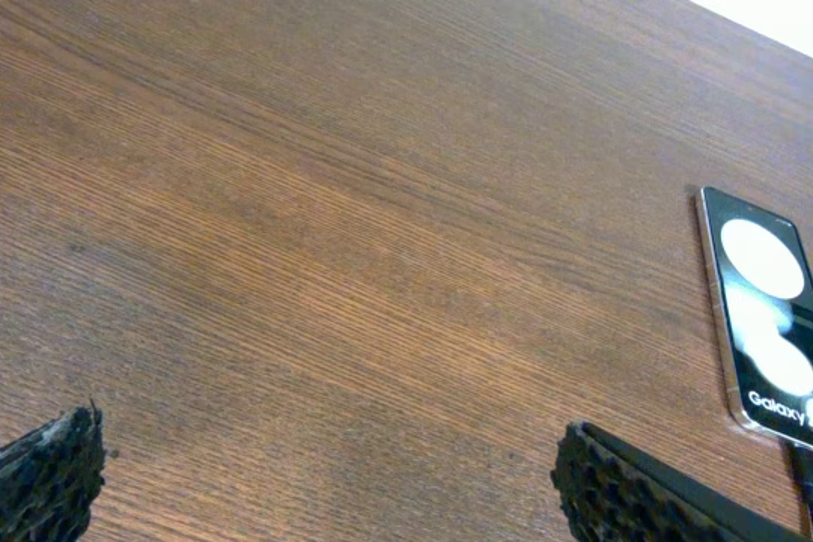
Sideways move to line up with the phone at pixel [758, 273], please.

Best guess: 0.255 metres right.

How far forward until the jaws are level with the phone?

About 0.194 metres along the axis.

